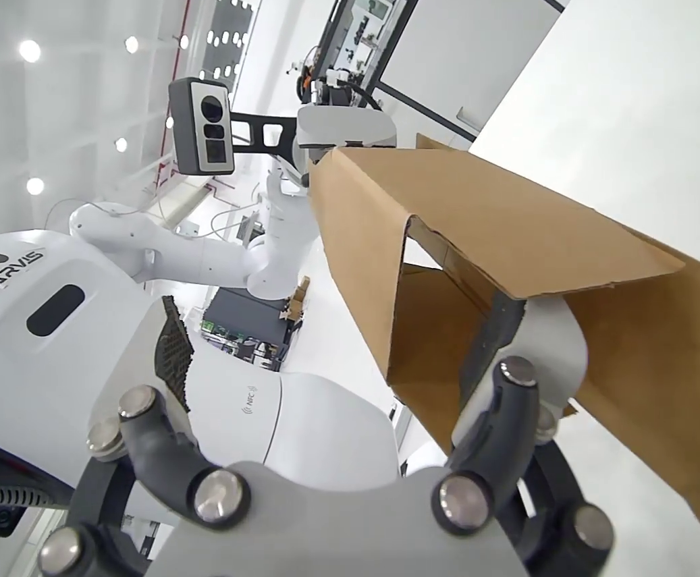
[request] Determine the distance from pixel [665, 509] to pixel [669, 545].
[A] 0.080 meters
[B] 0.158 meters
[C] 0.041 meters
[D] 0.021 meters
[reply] D
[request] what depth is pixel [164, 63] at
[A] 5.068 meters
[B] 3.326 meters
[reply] A
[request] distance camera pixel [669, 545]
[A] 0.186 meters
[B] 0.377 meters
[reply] A
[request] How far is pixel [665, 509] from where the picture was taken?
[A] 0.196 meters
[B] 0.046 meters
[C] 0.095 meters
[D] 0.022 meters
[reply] A
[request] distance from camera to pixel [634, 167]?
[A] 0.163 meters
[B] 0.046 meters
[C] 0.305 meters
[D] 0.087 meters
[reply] C
